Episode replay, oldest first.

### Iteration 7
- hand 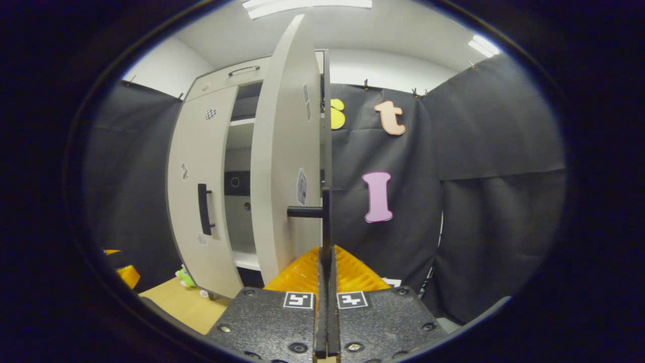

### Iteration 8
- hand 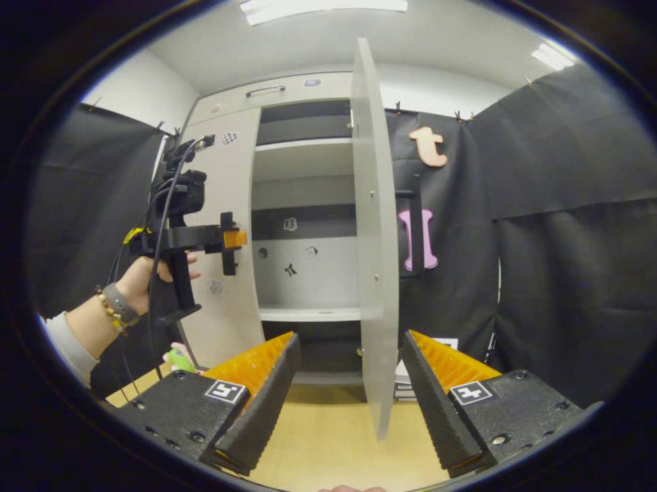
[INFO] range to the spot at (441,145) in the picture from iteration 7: 30 inches
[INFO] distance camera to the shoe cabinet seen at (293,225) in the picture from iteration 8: 29 inches
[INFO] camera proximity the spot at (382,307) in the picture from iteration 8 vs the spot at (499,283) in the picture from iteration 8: The spot at (382,307) in the picture from iteration 8
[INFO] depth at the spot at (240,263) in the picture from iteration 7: 15 inches
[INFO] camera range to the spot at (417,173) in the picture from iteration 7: 33 inches
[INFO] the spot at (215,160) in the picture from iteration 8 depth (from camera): 18 inches
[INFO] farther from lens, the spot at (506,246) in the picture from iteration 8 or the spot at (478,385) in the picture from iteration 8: The spot at (506,246) in the picture from iteration 8
